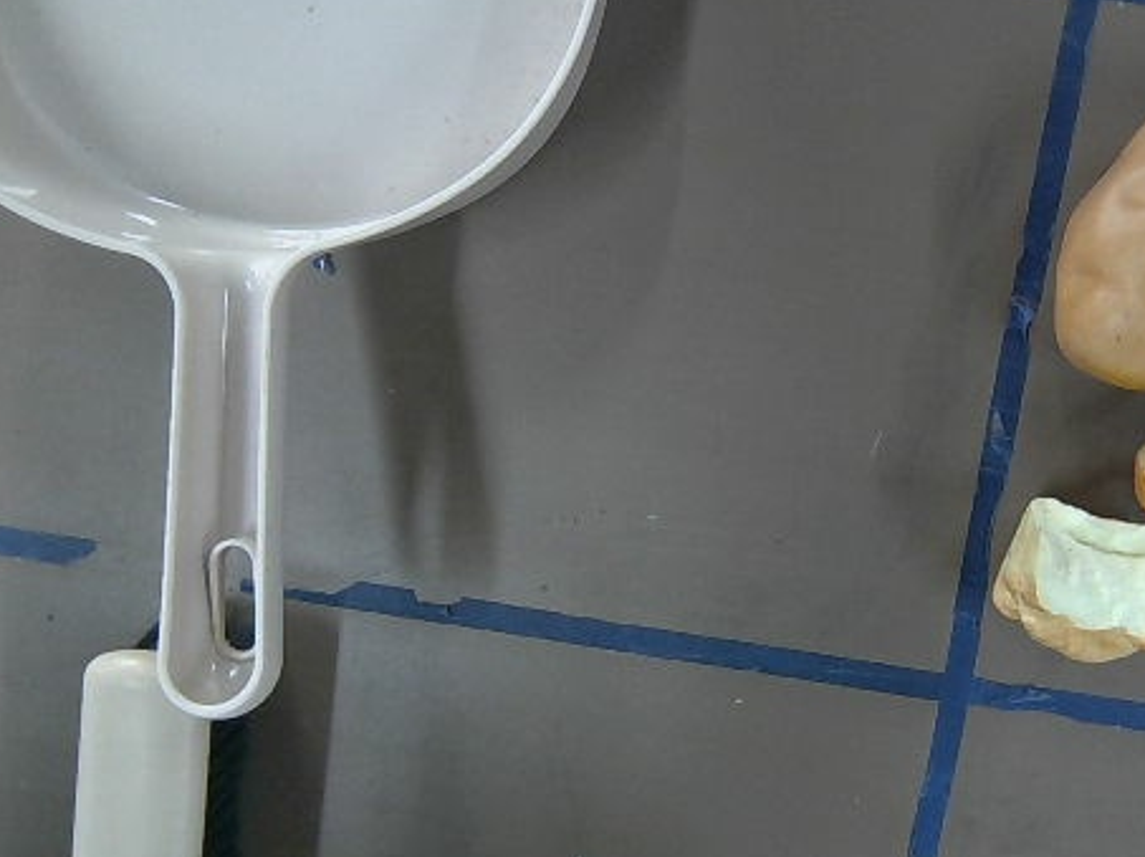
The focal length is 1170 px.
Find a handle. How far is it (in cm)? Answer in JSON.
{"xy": [231, 332], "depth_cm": 31.9}
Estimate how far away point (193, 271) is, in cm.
32.0
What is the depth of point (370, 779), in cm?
41.3
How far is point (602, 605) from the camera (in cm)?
40.4
